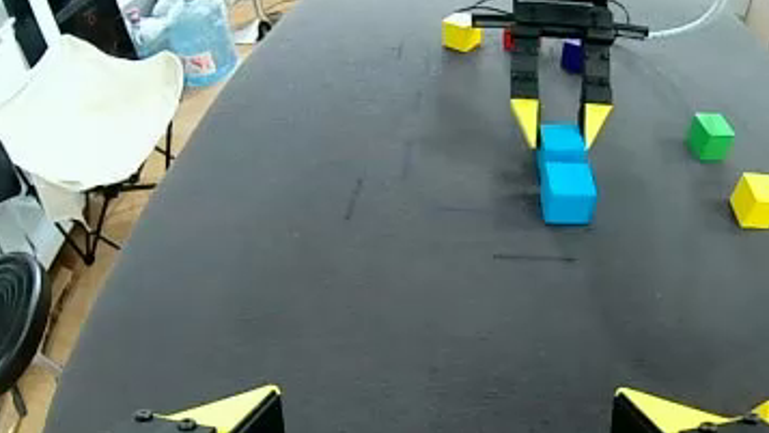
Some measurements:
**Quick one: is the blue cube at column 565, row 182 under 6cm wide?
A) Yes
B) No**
A

